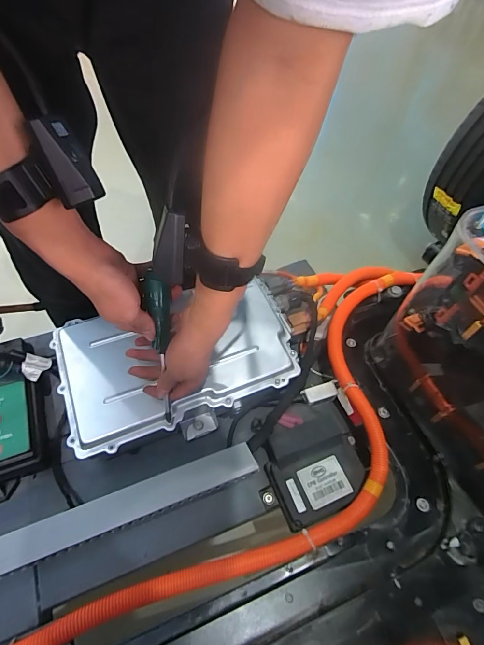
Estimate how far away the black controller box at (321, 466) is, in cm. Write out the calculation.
Opposite edges: (294, 404), (338, 512)
Actual span: about 16.4 cm
Span in the image = sqrt((338 - 294)^2 + (512 - 404)^2) = 117 px
Focal length: about 370 px
Depth = focal length * actual span / span in the image = 370 * 16.4 / 117 = 51.9 cm
